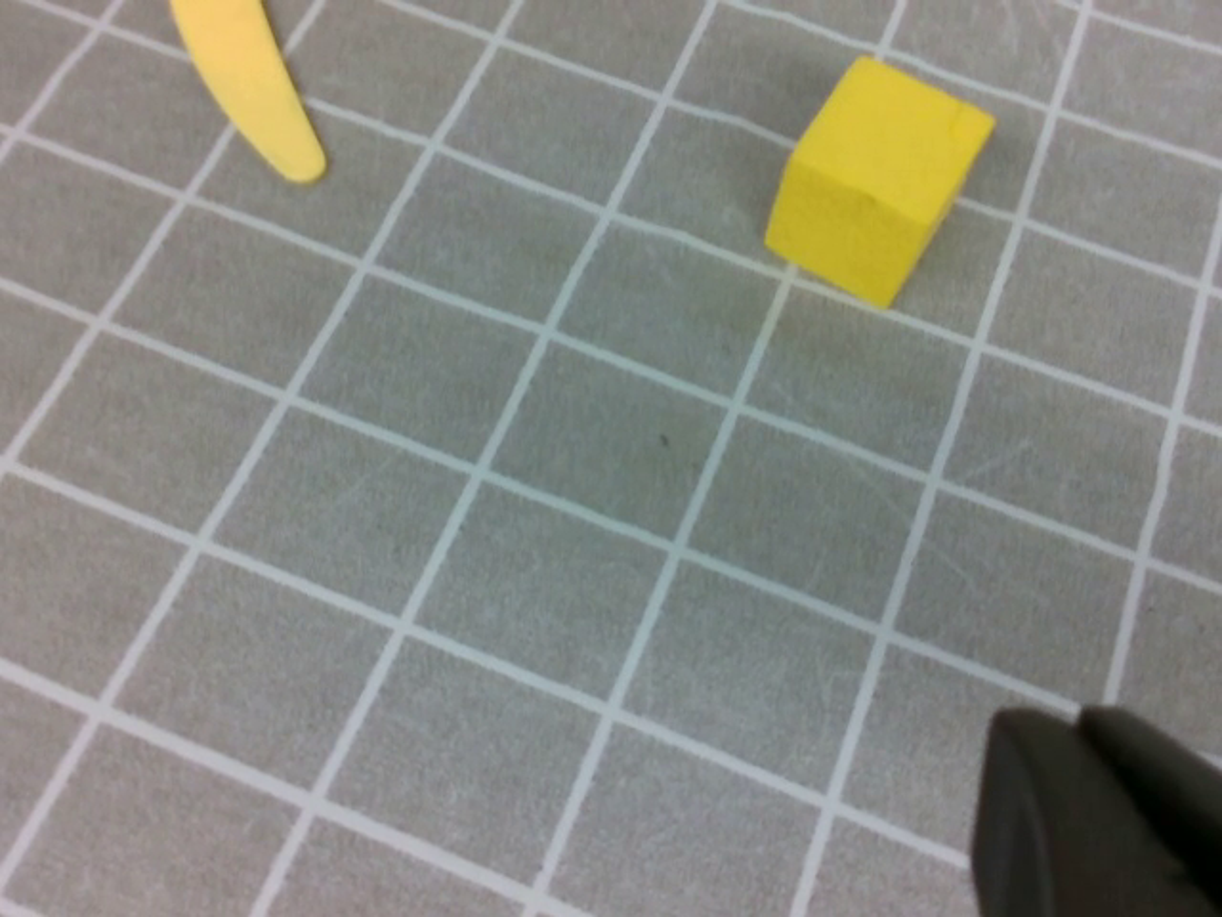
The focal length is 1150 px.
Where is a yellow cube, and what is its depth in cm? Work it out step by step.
Position in the image: (875, 172)
Edge pixels: (801, 140), (944, 217)
Size in the image = √((944 − 801)² + (217 − 140)²) = 162 px
Physical size ≈ 3.6 cm
Distance = focal length × physical size ÷ size in the image = 1150 × 3.6 ÷ 162 = 25.6 cm
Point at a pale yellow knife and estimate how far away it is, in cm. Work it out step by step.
Position in the image: (226, 33)
Edge pixels: (218, 100), (287, 71)
Size in the image = √((287 − 218)² + (100 − 71)²) = 75 px
Physical size ≈ 1.9 cm
Distance = focal length × physical size ÷ size in the image = 1150 × 1.9 ÷ 75 = 29.1 cm
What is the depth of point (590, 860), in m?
0.231
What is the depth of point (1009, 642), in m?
0.253
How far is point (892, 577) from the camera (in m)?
0.258
